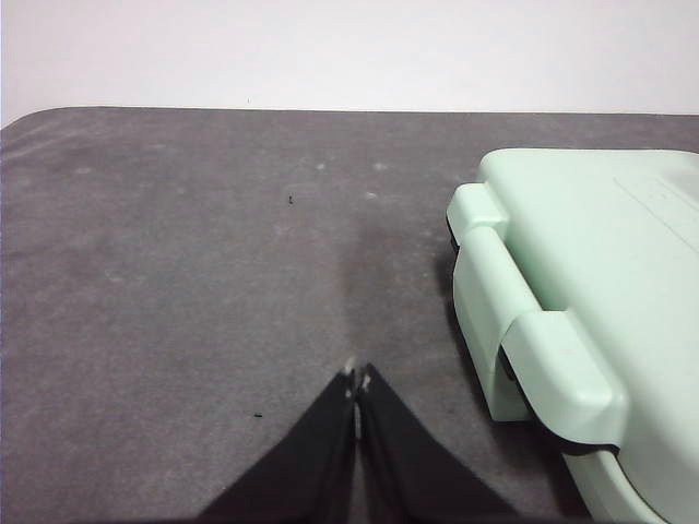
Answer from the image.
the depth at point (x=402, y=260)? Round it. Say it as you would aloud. thirty-seven centimetres
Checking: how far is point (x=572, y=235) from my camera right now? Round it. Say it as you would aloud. twenty-four centimetres
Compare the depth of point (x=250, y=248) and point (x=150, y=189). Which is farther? point (x=150, y=189)
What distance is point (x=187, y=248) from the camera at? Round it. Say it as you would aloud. thirty-eight centimetres
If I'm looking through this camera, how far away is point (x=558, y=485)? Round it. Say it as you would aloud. twenty-two centimetres
